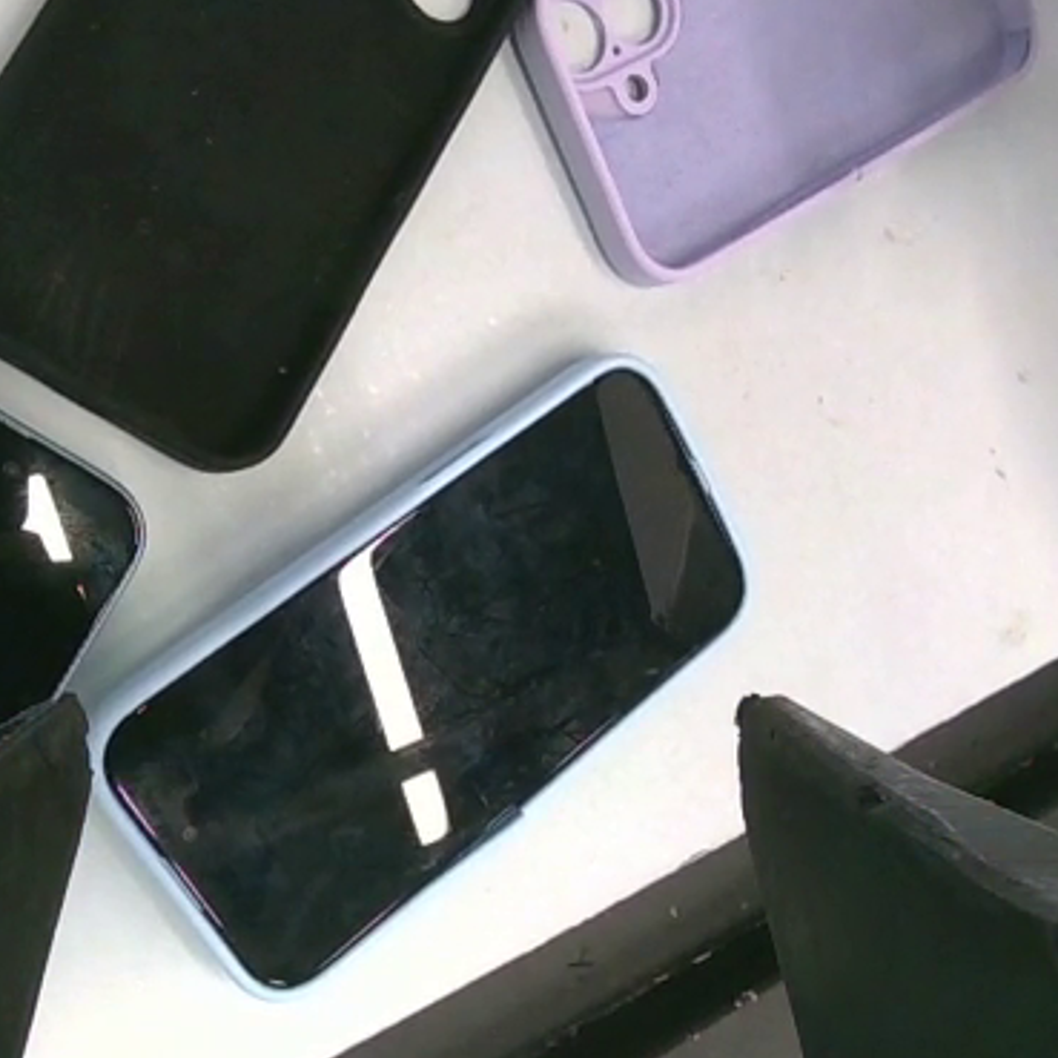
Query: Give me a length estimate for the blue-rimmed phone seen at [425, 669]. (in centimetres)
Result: 14.4 centimetres.
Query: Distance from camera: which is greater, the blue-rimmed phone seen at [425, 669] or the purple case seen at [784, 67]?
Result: The purple case.
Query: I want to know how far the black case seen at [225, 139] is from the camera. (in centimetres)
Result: 21.8 centimetres.
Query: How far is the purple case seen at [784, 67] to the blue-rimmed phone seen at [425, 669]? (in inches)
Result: 7.0 inches.
